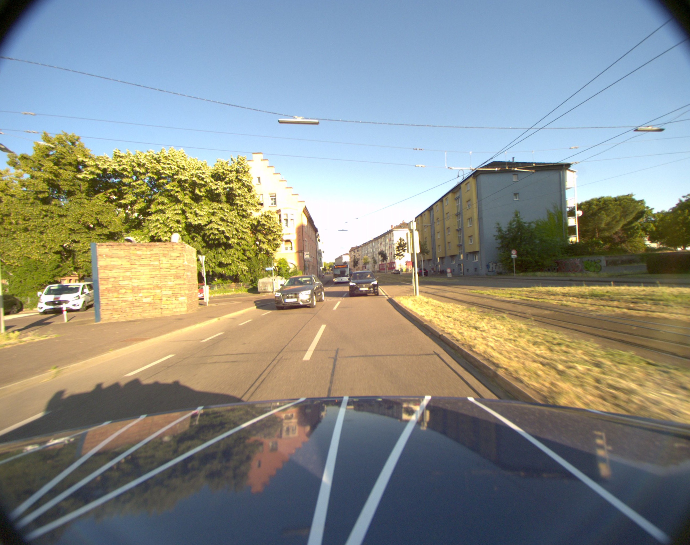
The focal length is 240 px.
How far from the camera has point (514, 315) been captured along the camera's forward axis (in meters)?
7.79

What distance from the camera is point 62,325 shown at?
37.7 feet

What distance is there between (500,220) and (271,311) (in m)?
36.3

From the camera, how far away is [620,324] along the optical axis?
237 inches

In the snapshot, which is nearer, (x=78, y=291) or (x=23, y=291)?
(x=78, y=291)

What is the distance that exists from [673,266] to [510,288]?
551 inches

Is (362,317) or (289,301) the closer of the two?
(362,317)

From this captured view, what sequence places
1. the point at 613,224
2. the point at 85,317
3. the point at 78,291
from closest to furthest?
1. the point at 85,317
2. the point at 78,291
3. the point at 613,224

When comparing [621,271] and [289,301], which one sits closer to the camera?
[289,301]

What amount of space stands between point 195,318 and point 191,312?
3.08 m

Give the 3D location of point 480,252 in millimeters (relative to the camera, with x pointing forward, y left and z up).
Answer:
(36247, -20124, 3401)

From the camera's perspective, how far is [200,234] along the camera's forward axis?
23983 mm

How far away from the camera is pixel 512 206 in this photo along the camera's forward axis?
3515 centimetres

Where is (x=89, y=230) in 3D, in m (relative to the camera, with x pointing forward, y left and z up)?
(21.90, 23.23, 4.06)

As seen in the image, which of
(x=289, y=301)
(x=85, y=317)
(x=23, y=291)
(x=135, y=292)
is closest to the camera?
(x=289, y=301)

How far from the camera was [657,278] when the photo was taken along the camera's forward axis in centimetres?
1674

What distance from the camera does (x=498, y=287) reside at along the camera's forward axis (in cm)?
1738

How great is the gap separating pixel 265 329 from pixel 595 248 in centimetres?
5122

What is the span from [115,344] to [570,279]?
96.8ft

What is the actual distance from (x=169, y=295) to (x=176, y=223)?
14547mm

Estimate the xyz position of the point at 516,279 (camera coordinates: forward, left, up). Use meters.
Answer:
(26.52, -18.63, -0.42)

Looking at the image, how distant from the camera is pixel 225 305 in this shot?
16116 millimetres

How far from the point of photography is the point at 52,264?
756 inches
